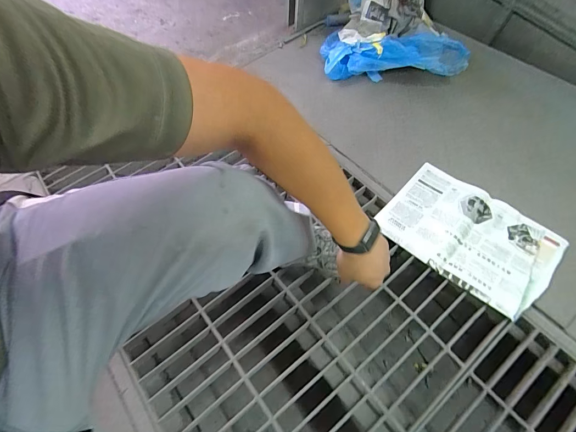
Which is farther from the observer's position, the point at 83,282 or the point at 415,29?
the point at 415,29

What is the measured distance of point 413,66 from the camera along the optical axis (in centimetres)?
101.0

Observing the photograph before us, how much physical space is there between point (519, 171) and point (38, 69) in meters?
1.006

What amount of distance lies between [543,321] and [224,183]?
2.369ft

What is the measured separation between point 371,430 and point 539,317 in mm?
416

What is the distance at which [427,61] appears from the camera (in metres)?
1.003

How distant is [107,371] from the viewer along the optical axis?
0.649 meters

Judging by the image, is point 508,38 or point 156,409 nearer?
point 156,409

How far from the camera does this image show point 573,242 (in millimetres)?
725

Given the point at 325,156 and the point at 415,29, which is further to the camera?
the point at 415,29

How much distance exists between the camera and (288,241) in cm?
43.4

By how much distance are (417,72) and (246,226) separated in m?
0.986

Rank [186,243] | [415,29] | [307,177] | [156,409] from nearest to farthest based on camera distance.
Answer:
[186,243], [307,177], [156,409], [415,29]

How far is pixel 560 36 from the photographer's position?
39.88 inches

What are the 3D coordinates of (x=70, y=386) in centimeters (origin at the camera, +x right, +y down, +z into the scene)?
(-23.2, 18.2, 33.9)

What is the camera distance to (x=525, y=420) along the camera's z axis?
1.869ft

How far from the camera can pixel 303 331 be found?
0.679 meters

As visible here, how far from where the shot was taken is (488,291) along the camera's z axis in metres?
0.675

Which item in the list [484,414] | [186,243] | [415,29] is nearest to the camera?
[186,243]

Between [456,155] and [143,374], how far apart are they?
965 mm

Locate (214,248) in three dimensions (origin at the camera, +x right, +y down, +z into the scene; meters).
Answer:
(-0.072, 0.032, 0.309)

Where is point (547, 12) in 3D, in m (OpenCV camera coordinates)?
(0.840, -0.658, 1.003)

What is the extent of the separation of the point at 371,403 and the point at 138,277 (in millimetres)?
510
